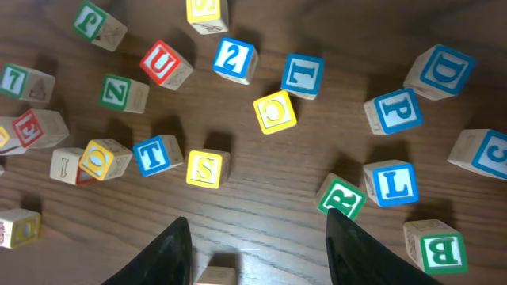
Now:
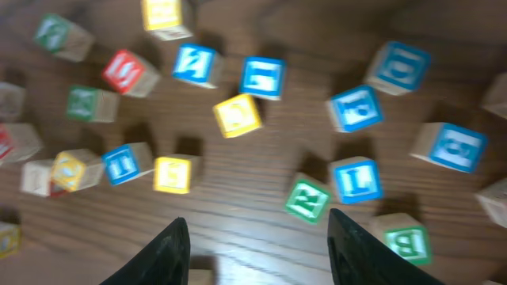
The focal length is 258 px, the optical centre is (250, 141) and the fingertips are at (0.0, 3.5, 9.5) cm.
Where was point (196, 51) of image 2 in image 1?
[234, 46]
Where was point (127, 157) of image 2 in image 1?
[156, 149]
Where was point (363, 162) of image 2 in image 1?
[402, 165]
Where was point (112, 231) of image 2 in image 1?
[136, 224]
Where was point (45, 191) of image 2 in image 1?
[72, 180]
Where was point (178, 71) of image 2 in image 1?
[218, 65]
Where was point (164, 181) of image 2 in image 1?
[195, 175]
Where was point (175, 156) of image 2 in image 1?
[206, 150]
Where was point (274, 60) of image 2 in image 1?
[314, 59]
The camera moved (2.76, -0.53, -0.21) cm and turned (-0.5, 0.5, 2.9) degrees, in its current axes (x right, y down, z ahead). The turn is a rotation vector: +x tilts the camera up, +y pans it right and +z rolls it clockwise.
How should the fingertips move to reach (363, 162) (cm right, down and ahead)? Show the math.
Same point in image 1: (402, 165)
Lens distortion: small
With the camera's turn undone = (402, 165) rotated by (0.5, -0.5, -2.9) degrees = (400, 155)
Shift in x = 400 - 363 = 37 px
Pixels from centre = 400 - 250 = 150 px
Depth = (focal length * move right - pixels from centre * move ahead) / shift = (258 * 2.76 - 150 * (-0.21)) / 37 = (712.08 - (-31.5)) / 37 = 743.58 / 37 = 20.1 cm
Right of the camera = (x - centre x) * depth / focal length = (363 - 250) * 20.1 / 258 = 8.8 cm
Down from the camera = (y - centre y) * depth / focal length = (162 - 141) * 20.1 / 258 = 1.6 cm
From the fingertips = (right, down, depth) - fingertips = (8.8, 1.6, 20.1) - (0.0, 3.5, 9.5) = (8.8, -1.9, 10.6) cm
Is that point where the fingertips would close? no
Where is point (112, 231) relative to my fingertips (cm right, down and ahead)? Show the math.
Same point in image 1: (136, 224)
Lens distortion: small
With the camera's turn undone = (136, 224) rotated by (0.5, -0.5, -2.9) degrees = (138, 228)
Shift in x = 138 - 112 = 26 px
Pixels from centre = 138 - 250 = -112 px
Depth = (focal length * move right - pixels from centre * move ahead) / shift = (258 * 2.76 - (-112) * (-0.21)) / 26 = (712.08 - 23.52) / 26 = 688.56 / 26 = 26.5 cm
Right of the camera ≈ -14.3 cm
Down from the camera ≈ 9.4 cm
From the fingertips = (right, down, depth) - fingertips = (-14.3, 9.4, 26.5) - (0.0, 3.5, 9.5) = (-14.3, 5.9, 17.0) cm
Is that point where the fingertips would close? no
